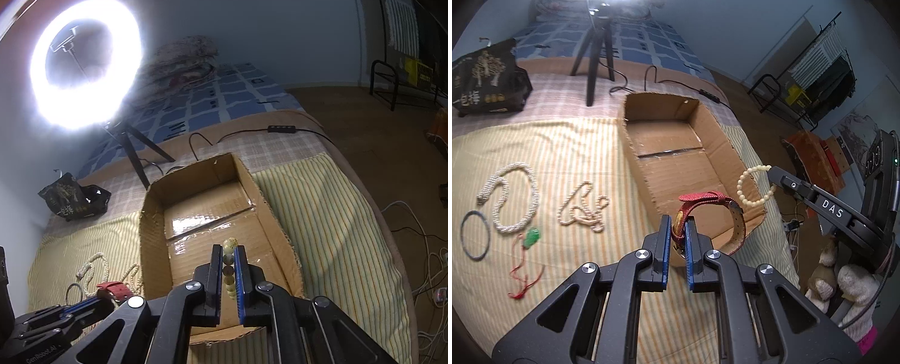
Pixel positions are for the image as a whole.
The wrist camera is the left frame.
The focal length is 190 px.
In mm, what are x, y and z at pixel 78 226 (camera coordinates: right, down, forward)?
(-421, 115, 400)

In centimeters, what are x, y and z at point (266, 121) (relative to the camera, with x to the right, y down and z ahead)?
(11.6, -16.6, 47.9)

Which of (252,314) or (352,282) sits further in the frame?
(352,282)

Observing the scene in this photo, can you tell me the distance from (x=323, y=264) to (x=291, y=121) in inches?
14.77

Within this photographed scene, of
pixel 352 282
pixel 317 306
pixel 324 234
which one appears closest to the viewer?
pixel 317 306

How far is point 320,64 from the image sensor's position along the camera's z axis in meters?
1.289

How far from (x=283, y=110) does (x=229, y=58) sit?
111.5 centimetres

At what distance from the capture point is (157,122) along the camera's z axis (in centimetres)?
73.8

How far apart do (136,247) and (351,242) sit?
0.360 m

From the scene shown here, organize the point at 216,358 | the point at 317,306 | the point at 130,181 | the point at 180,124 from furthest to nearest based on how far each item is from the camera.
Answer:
the point at 180,124 > the point at 130,181 > the point at 216,358 > the point at 317,306

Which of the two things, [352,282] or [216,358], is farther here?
[352,282]

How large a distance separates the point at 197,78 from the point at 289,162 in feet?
2.867

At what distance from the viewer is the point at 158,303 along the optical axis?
0.213 ft

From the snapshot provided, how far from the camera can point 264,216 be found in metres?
0.242

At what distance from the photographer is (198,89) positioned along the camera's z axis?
941 millimetres

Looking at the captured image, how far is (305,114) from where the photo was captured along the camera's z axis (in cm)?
47.8

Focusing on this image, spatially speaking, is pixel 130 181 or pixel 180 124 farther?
pixel 180 124

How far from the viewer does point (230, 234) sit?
27.0 centimetres

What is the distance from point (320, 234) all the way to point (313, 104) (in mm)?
1300

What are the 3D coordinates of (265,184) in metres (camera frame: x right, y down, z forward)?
(0.073, 0.003, 0.321)

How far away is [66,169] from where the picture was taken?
0.639 meters

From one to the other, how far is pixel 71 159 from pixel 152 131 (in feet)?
1.531

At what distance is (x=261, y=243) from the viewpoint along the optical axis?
9.77 inches
